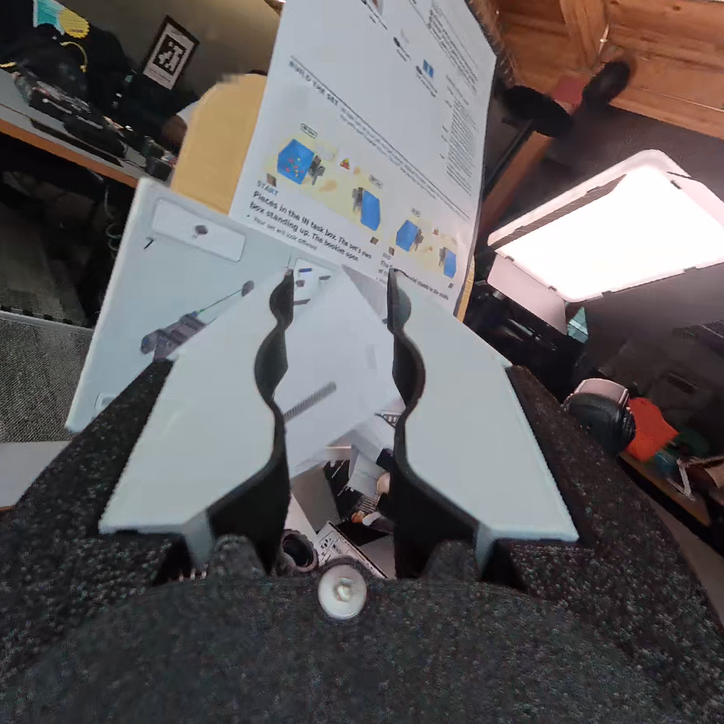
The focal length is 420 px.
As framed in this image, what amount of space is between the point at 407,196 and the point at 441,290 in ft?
0.36

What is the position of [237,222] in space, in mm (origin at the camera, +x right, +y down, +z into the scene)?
(-71, -81, 232)

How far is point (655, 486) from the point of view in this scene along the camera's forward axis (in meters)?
2.51

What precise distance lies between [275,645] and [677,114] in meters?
4.80

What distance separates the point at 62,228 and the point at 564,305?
2384 mm

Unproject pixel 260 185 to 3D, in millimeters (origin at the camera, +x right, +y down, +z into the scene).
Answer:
(-61, -106, 239)

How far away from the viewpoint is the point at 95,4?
2.44 metres

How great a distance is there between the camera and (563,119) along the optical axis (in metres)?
2.06

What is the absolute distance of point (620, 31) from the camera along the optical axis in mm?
3495

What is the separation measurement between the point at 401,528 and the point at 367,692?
37mm

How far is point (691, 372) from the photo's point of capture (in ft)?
15.35

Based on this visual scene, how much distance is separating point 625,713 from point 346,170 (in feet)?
0.98

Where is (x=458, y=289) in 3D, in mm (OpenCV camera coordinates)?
(101, -81, 446)

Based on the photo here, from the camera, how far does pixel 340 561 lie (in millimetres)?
438

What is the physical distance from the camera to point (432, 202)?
379 millimetres

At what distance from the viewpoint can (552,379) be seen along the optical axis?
3847mm

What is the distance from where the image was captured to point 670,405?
4624mm
